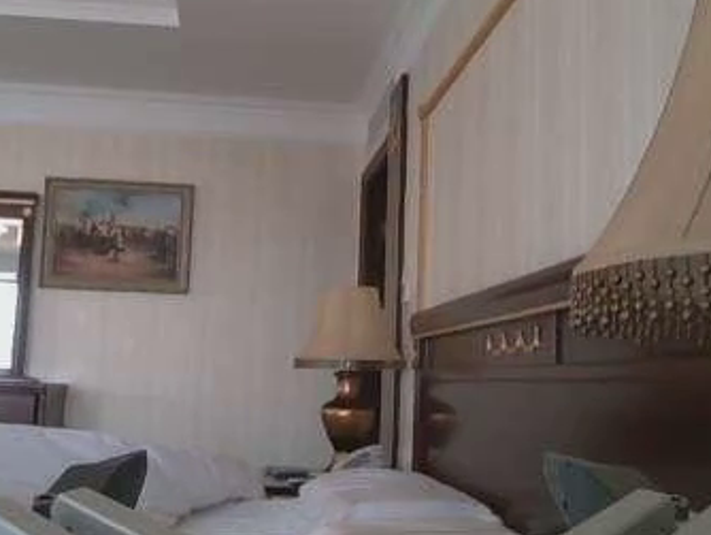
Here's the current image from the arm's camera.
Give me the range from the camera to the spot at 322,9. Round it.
348 centimetres or so.
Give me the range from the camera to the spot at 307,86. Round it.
437 centimetres or so.
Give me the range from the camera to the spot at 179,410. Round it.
435 centimetres or so.
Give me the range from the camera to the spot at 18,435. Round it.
159 centimetres or so.
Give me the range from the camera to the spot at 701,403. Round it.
114 centimetres or so.
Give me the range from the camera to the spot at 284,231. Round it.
456 centimetres or so.
